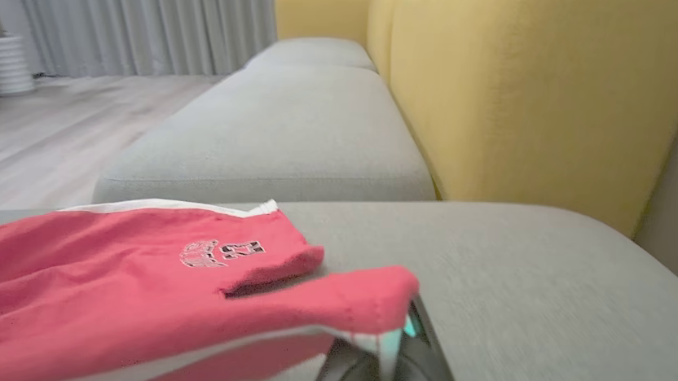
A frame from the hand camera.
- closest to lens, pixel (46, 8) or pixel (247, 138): pixel (247, 138)
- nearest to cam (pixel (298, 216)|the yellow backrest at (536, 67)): pixel (298, 216)
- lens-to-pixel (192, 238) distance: 337 millimeters
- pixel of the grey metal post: not in the image
